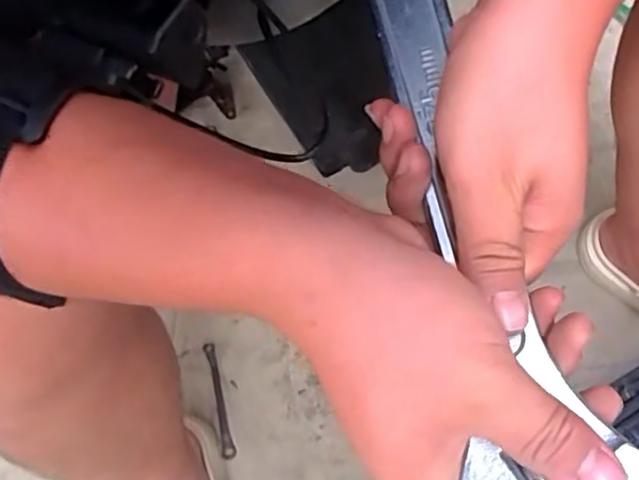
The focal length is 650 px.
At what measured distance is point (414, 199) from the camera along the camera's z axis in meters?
0.27

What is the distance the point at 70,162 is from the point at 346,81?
1.660 feet

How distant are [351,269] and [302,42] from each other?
455mm

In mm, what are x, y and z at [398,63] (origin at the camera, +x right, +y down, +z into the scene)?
(39, -77, 296)

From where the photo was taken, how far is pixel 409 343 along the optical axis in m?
0.20

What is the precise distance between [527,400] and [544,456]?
0.02 metres

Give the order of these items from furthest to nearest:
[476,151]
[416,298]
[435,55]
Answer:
[435,55] > [476,151] > [416,298]

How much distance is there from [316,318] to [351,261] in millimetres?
22

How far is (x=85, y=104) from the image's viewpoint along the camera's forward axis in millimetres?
248

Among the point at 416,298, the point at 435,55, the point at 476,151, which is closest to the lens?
the point at 416,298

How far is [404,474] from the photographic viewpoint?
0.22 m

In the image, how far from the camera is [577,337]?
22.9cm

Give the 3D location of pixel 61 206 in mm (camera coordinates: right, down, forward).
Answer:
(-78, -9, 229)

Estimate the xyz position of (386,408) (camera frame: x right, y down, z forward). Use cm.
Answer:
(2.3, 5.4, 20.4)

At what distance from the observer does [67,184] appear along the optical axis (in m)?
0.23

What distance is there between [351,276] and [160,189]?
2.66 inches

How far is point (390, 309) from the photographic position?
0.21 m

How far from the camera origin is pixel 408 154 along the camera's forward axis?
0.26 metres

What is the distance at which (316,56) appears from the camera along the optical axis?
658mm

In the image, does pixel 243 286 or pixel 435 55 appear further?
pixel 435 55

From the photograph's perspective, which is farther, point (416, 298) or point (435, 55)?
point (435, 55)

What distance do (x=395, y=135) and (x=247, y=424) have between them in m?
0.58
